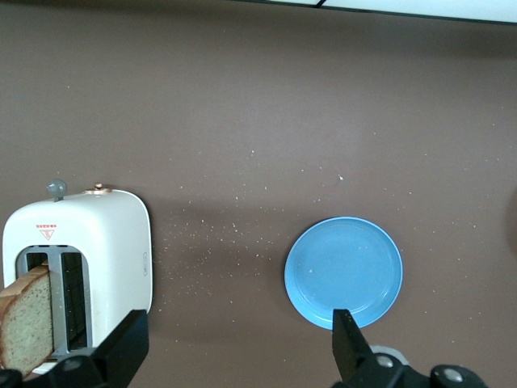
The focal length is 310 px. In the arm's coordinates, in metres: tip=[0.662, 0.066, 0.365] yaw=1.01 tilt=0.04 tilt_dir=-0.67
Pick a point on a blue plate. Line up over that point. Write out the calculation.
Blue plate: at (344, 270)
Where the gripper would land: (256, 206)
Gap right in the image: about 0.149 m
Gap up in the image: about -0.114 m
Image right, in the arm's axes = (cos(yaw), sin(yaw)) = (cos(1.01), sin(1.01)) = (0.532, 0.847)
Image up, in the arm's axes = (-sin(yaw), cos(yaw)) = (-0.847, 0.532)
Move = gap right * image right + gap up * image up = 0.149 * (0.532, 0.847) + (-0.114) * (-0.847, 0.532) = (0.176, 0.066) m
Target = tip + move = (0.662, 0.066) + (0.176, 0.066) = (0.838, 0.132) m
Length of the move = sqrt(0.176^2 + 0.066^2) = 0.188 m
Already lined up (within 0.02 m)? 0.188 >= 0.02, so no
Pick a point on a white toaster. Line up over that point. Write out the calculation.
White toaster: at (88, 242)
Where the gripper would land: (256, 206)
Gap right in the image: about -0.199 m
Gap up in the image: about -0.015 m
Image right, in the arm's axes = (cos(yaw), sin(yaw)) = (cos(1.01), sin(1.01)) = (0.532, 0.847)
Image up, in the arm's axes = (-sin(yaw), cos(yaw)) = (-0.847, 0.532)
Move = gap right * image right + gap up * image up = -0.199 * (0.532, 0.847) + (-0.015) * (-0.847, 0.532) = (-0.093, -0.177) m
Target = tip + move = (0.662, 0.066) + (-0.093, -0.177) = (0.569, -0.111) m
Length of the move = sqrt((-0.093)^2 + (-0.177)^2) = 0.200 m
Already lined up (within 0.02 m)? 0.200 >= 0.02, so no
